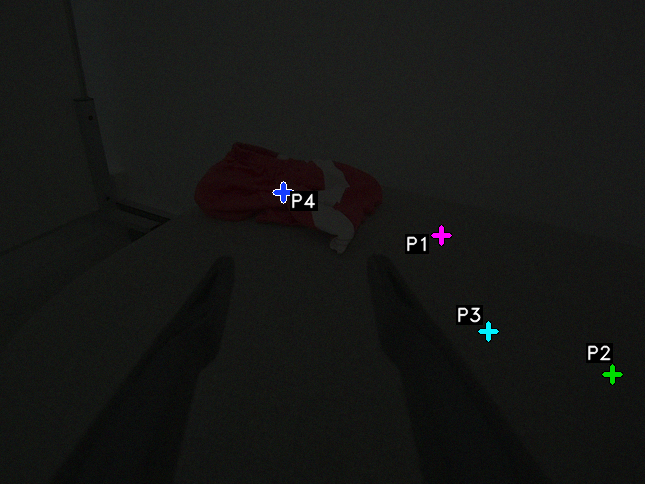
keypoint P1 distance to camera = 15.6 inches
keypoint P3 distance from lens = 10.6 inches
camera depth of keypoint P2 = 9.7 inches
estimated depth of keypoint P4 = 15.2 inches
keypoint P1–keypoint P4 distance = 7.6 inches
